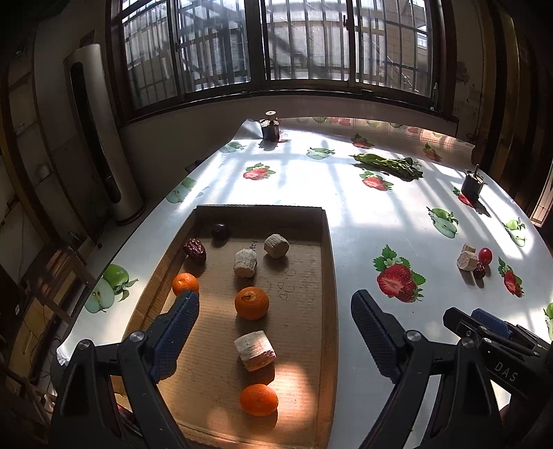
Weighing the shallow brown corrugated cardboard tray at <325, 276> against the small dark round fruit at <220, 230> for camera distance, the nearer is the shallow brown corrugated cardboard tray.
distance from the shallow brown corrugated cardboard tray at <325, 276> to the small dark round fruit at <220, 230> is roughly 162mm
Measured from the camera, the closer of the wrinkled dark red date at <194, 249> and point <191, 362> is point <191, 362>.
The z-distance from the camera to point <124, 220> is 1620mm.
Point <237, 365> has a depth from the camera of 176mm.
